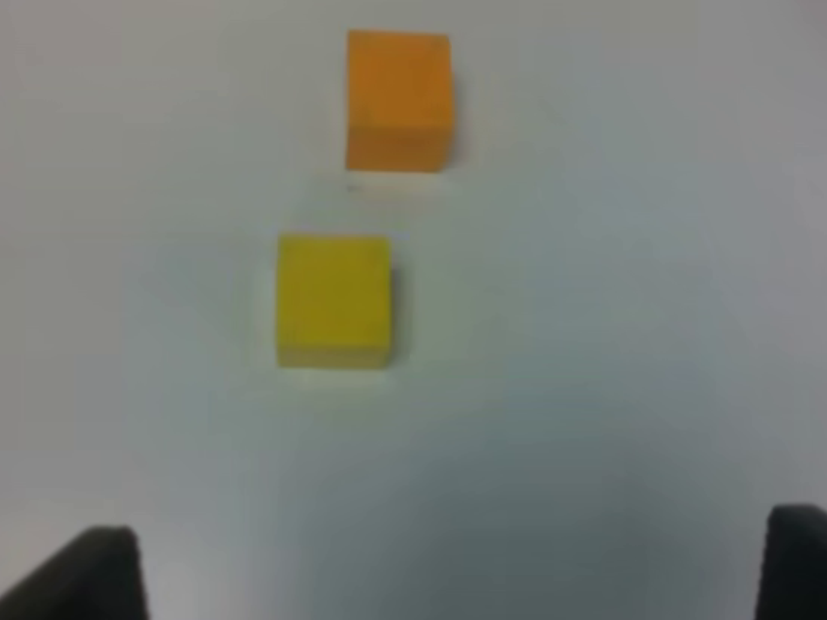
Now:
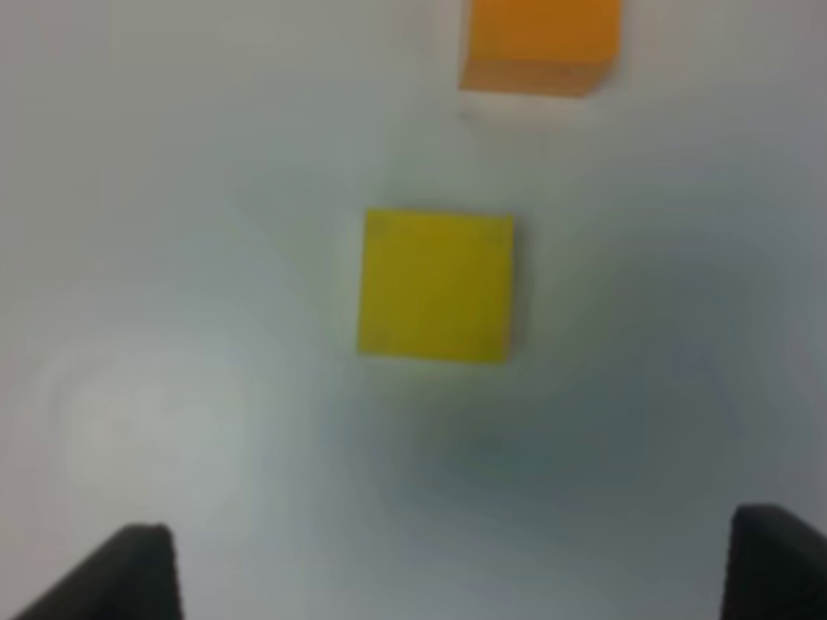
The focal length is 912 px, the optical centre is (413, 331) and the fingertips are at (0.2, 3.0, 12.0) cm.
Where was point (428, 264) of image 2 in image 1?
[327, 273]
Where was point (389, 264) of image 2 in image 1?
[298, 275]
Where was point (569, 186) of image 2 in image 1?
[433, 235]
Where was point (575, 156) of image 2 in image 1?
[436, 214]
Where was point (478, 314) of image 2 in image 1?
[367, 307]
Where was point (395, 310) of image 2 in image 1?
[303, 308]
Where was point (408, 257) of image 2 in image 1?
[312, 268]
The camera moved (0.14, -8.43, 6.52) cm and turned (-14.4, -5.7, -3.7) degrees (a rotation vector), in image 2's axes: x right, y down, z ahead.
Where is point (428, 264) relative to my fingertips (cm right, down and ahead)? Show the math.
Match in image 1: (327, 273)
Lens distortion: small
Corrected for the turn = (327, 273) rotated by (14.4, 5.7, 3.7) degrees = (428, 32)
Parallax in y = 32 - 264 = -232 px
Pixels from centre = 32 - 331 = -299 px
Depth = (focal length · move down - pixels from centre · move ahead) / parallax = (912 · (-8.43) - (-299) · 6.52) / (-232) = (-7688.16 - (-1949.48)) / (-232) = -5738.68 / (-232) = 24.7 cm
Right of the camera = (x - centre x) · depth / focal length = (428 - 413) · 24.7 / 912 = 0.4 cm
Down from the camera = (y - centre y) · depth / focal length = (264 - 331) · 24.7 / 912 = -1.8 cm
Offset = (right, down, depth) - fingertips = (0.4, -1.8, 24.7) - (0.2, 3.0, 12.0) = (0.2, -4.8, 12.7) cm
Would closing now pinch that exact spot? no
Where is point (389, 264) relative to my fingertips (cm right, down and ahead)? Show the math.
Match in image 1: (298, 275)
Lens distortion: small
Corrected for the turn = (298, 275) rotated by (14.4, 5.7, 3.7) degrees = (398, 33)
Parallax in y = 33 - 264 = -231 px
Pixels from centre = 33 - 331 = -298 px
Depth = (focal length · move down - pixels from centre · move ahead) / parallax = (912 · (-8.43) - (-298) · 6.52) / (-231) = (-7688.16 - (-1942.96)) / (-231) = -5745.2 / (-231) = 24.9 cm
Right of the camera = (x - centre x) · depth / focal length = (389 - 413) · 24.9 / 912 = -0.7 cm
Down from the camera = (y - centre y) · depth / focal length = (264 - 331) · 24.9 / 912 = -1.8 cm
Offset = (right, down, depth) - fingertips = (-0.7, -1.8, 24.9) - (0.2, 3.0, 12.0) = (-0.9, -4.8, 12.9) cm
Would closing now pinch that exact spot? no
